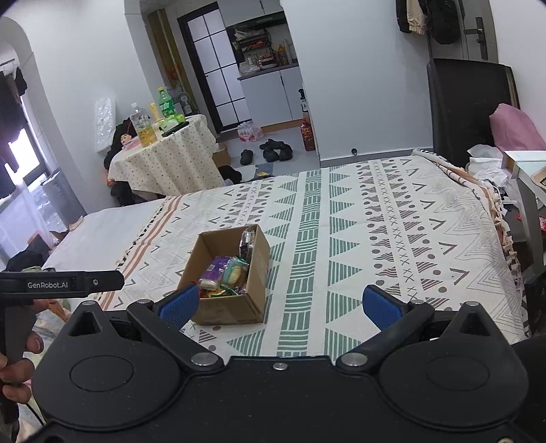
Input: How much distance separates the camera from point (397, 56)?
Output: Approx. 125.2 centimeters
Input: Next, the distance between the snacks at pixel (227, 274) and point (334, 242).
Output: Approx. 25.5 centimeters
Input: Seen from the camera, which is farther off, the snacks at pixel (227, 274) or point (415, 38)?
Output: Point (415, 38)
Input: need distance point (365, 117) to point (415, 38)
Output: Approx. 69.4 centimeters
Input: Give me the range from the camera to point (366, 109).
Output: Approx. 154.2 centimeters
Input: camera to point (334, 242) distance pls
Output: Approx. 58.2 centimeters
